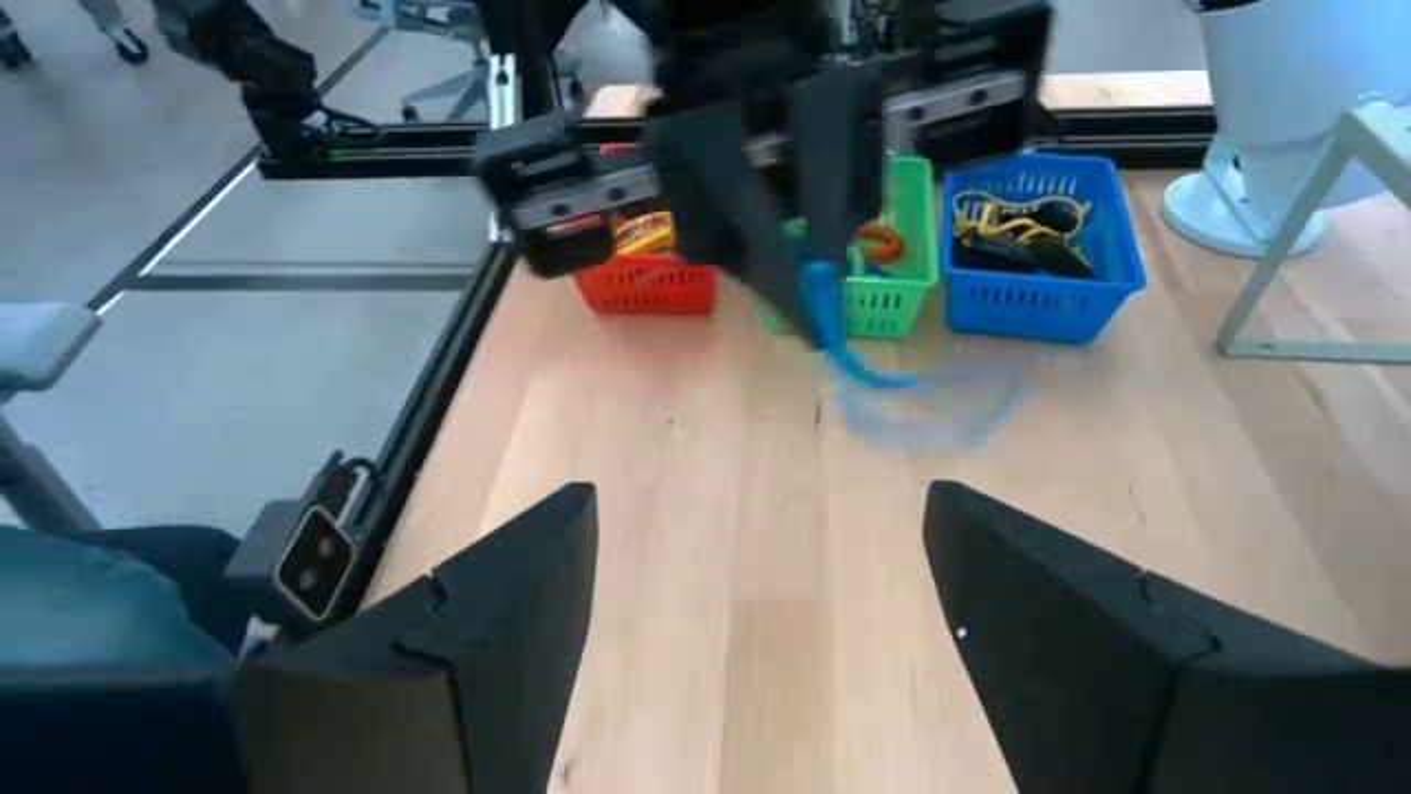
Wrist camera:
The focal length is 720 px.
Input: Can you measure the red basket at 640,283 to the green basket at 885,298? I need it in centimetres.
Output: 16.2 centimetres
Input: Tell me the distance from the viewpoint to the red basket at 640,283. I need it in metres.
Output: 0.486 metres
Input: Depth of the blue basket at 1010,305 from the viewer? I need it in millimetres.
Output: 441 millimetres
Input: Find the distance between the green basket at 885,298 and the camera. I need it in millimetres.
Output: 441 millimetres
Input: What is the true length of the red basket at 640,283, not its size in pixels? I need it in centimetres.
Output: 9.7 centimetres
